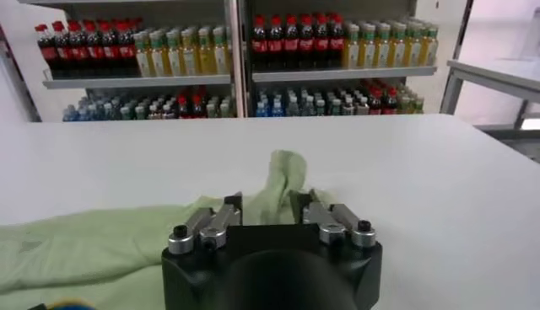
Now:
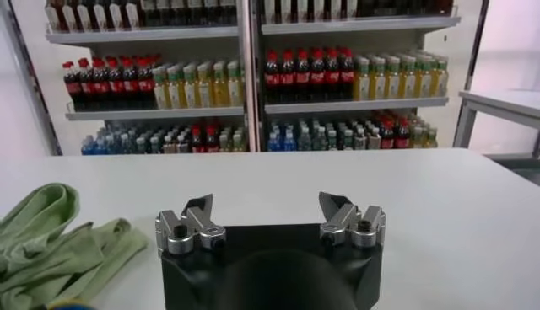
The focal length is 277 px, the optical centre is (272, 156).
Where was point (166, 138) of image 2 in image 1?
[151, 108]
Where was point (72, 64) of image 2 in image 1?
[45, 27]
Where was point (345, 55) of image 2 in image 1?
[335, 21]
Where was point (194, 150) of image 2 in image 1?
[180, 118]
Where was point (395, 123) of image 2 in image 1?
[383, 93]
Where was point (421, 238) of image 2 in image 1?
[397, 197]
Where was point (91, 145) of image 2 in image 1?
[73, 115]
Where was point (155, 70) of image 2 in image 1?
[137, 35]
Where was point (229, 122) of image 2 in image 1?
[216, 91]
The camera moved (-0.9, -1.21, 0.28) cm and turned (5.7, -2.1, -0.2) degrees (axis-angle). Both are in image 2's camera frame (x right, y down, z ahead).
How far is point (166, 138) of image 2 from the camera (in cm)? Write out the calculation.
In image 1: (151, 108)
Lens distortion: small
Corrected for the turn = (151, 108) rotated by (-5.7, 2.1, 0.2) degrees = (164, 136)
Parallax in x = 164 - 166 = -2 px, too small to triangulate
Depth ≈ 140.2 cm
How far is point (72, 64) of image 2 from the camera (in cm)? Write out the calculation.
In image 1: (45, 27)
Lens distortion: small
Corrected for the turn = (45, 27) rotated by (-5.7, 2.1, 0.2) degrees = (70, 61)
Parallax in y = 61 - 64 = -3 px, too small to triangulate
Depth ≈ 131.5 cm
